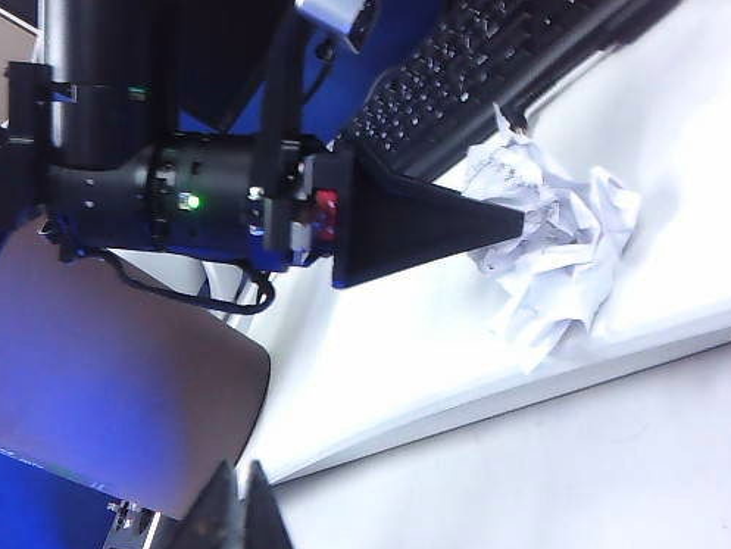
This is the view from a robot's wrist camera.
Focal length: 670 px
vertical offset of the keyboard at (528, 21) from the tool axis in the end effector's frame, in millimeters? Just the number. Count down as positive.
42
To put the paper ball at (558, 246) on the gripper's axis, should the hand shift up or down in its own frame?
down
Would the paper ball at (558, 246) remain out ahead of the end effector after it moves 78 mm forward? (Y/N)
Y
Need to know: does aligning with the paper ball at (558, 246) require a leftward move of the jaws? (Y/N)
N
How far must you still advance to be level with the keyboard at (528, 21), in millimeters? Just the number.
374
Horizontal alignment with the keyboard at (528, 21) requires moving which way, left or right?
right
